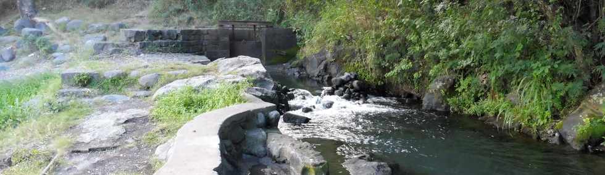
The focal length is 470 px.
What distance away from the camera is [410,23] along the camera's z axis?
28.5 ft

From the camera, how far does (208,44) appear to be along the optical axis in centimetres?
1290

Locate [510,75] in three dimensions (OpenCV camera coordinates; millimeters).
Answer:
(3083, -174, 7016)

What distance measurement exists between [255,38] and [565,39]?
31.6 ft

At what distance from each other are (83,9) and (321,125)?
12737 millimetres

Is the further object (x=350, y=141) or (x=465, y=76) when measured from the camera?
(x=465, y=76)

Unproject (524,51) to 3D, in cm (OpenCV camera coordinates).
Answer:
(313, -51, 667)

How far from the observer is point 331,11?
39.3ft

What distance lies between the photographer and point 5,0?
632 inches

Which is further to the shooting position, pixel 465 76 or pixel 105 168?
pixel 465 76

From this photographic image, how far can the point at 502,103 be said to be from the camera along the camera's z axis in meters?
6.88

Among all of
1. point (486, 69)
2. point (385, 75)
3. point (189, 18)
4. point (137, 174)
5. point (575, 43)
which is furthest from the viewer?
point (189, 18)

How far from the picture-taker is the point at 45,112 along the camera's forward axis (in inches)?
195

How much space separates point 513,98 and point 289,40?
345 inches

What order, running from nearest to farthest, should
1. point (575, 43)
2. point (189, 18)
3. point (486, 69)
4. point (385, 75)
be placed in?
point (575, 43) < point (486, 69) < point (385, 75) < point (189, 18)

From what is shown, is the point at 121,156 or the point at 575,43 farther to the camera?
the point at 575,43

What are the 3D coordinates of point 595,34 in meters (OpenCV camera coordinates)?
(3.84, -0.69, 6.20)

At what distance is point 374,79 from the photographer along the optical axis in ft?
32.7

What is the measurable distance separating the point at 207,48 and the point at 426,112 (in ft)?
22.7

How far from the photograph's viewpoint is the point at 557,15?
6141 mm

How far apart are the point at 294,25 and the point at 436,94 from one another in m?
7.31

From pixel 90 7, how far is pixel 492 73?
1450cm

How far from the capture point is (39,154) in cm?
371
